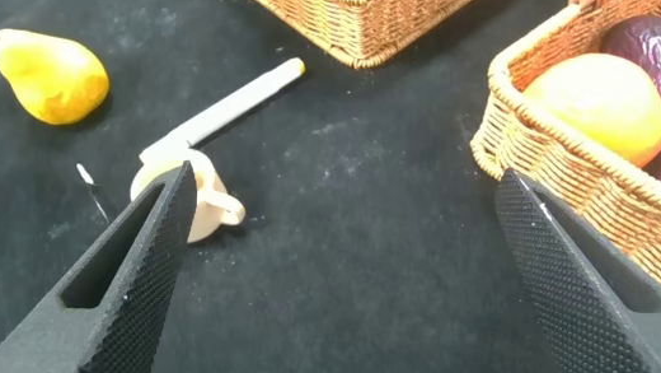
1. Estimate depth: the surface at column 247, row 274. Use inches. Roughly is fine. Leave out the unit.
10
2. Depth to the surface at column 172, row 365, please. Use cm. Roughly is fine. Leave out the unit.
23
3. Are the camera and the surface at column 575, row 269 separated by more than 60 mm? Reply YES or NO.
YES
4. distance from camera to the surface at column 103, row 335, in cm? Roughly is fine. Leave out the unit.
7
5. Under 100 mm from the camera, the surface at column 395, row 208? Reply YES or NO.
NO
